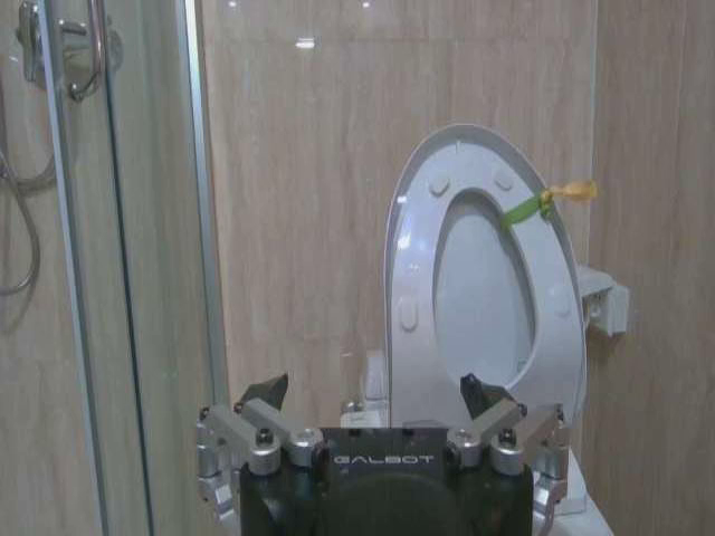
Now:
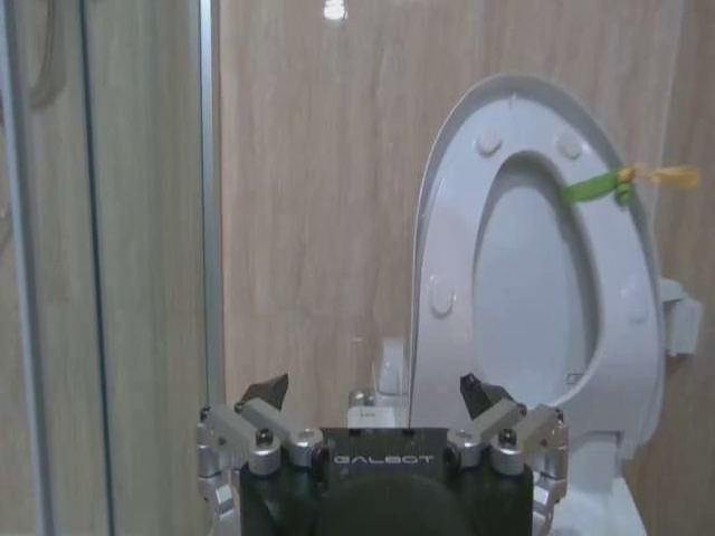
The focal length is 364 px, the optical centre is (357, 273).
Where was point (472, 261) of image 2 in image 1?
[431, 282]
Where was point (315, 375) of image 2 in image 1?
[310, 392]
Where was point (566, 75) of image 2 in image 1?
[507, 109]
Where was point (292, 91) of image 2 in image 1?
[274, 147]
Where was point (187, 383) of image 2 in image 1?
[197, 413]
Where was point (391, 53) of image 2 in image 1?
[358, 106]
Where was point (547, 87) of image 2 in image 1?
[484, 133]
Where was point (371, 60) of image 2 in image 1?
[341, 115]
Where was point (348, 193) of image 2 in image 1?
[328, 230]
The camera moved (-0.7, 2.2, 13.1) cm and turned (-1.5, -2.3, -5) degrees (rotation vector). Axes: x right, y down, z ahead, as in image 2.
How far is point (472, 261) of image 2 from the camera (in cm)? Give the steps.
Same point in image 1: (431, 282)
Lens distortion: small
With the camera's turn undone = (431, 282) rotated by (1.5, 2.3, 5) degrees = (446, 280)
Parallax in x = 446 − 472 = -26 px
Pixels from centre = 446 − 357 = 89 px
Depth = (focal length × move right − pixels from centre × move ahead) ÷ parallax = (364 × (-0.7) − 89 × 13.1) ÷ (-26) = (-254.8 − 1165.9) ÷ (-26) = -1420.7 ÷ (-26) = 54.6 cm
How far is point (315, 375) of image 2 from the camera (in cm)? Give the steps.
Same point in image 1: (310, 392)
Lens distortion: small, but non-square pixels can throw off triangulation
Estimated depth ≈ 90.3 cm
